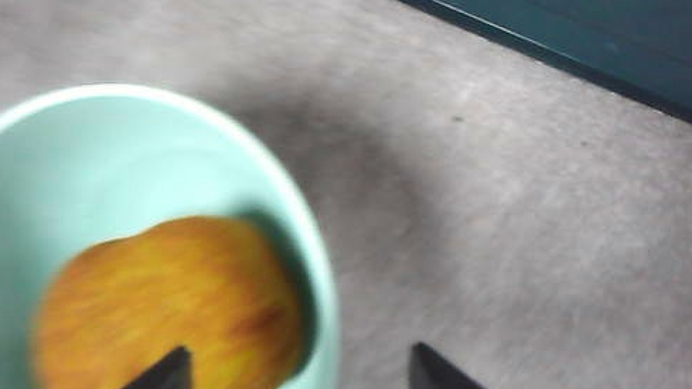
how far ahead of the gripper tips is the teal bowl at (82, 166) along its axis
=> Along the gripper's pointing direction, the teal bowl at (82, 166) lies ahead of the fingertips by 7.1 centimetres.
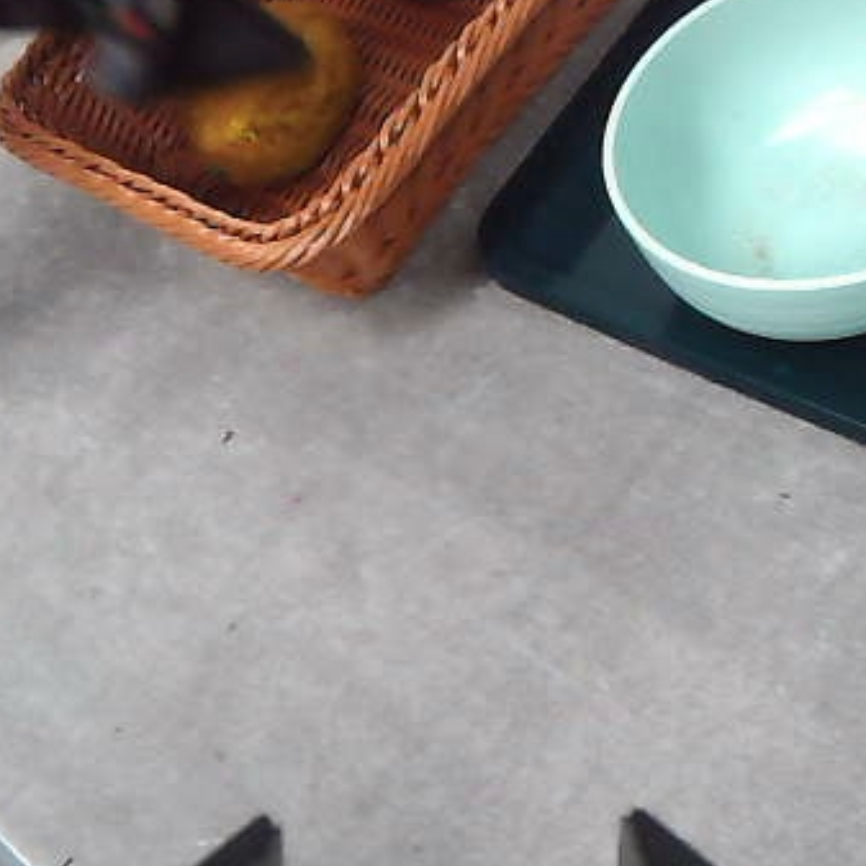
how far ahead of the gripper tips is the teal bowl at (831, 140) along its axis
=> Along the gripper's pointing direction, the teal bowl at (831, 140) lies ahead of the fingertips by 29.3 centimetres.
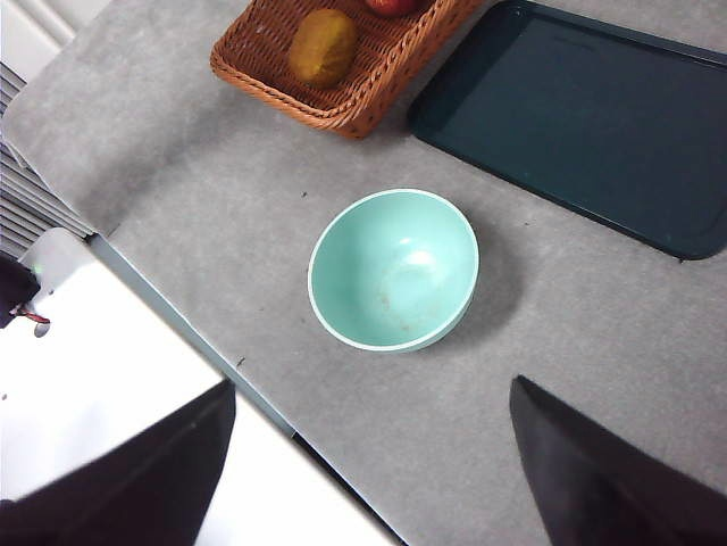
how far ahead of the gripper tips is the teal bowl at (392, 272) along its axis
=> Along the gripper's pointing direction, the teal bowl at (392, 272) lies ahead of the fingertips by 27.0 centimetres.
